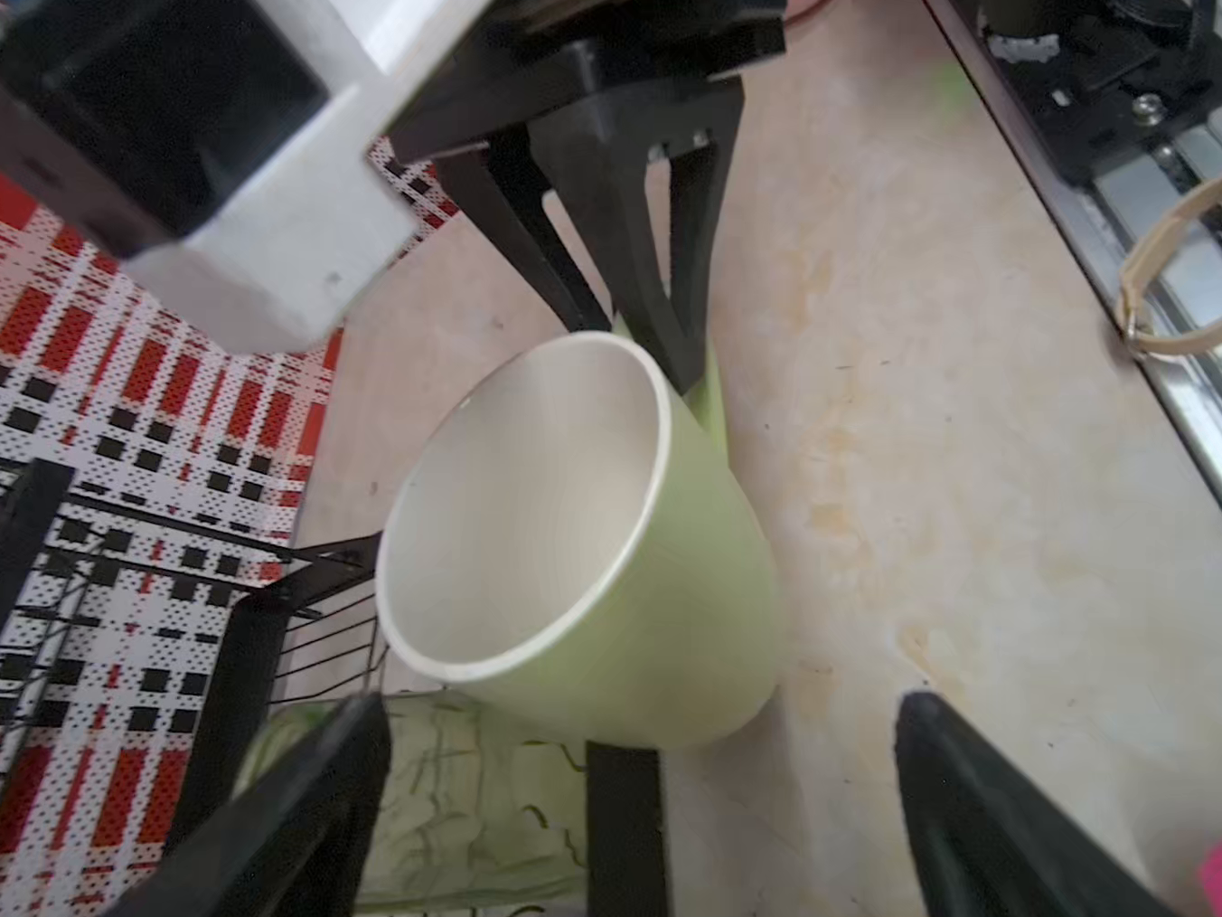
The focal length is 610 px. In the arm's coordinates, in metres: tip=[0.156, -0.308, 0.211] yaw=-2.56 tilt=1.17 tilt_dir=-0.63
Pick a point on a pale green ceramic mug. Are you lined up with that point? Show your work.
Pale green ceramic mug: pixel (634, 642)
Going straight down, the gripper lands at: (977, 769)
Offset right in the picture ≈ -0.014 m
Offset up in the picture ≈ 0.017 m
Picture right, in the arm's axes = (cos(yaw), sin(yaw)) = (cos(-2.56), sin(-2.56)) = (-0.836, -0.549)
Picture up, in the arm's axes = (-sin(yaw), cos(yaw)) = (0.549, -0.836)
Move = offset right × picture right + offset up × picture up = -0.014 × (-0.836, -0.549) + 0.017 × (0.549, -0.836) = (0.021, -0.007) m
Goal = tip + move = (0.156, -0.308) + (0.021, -0.007) = (0.177, -0.315) m
Distance to move = √(0.021² + (-0.007)²) = 0.022 m
Lined up (within 0.02 m)? 0.022 ≥ 0.02, so no
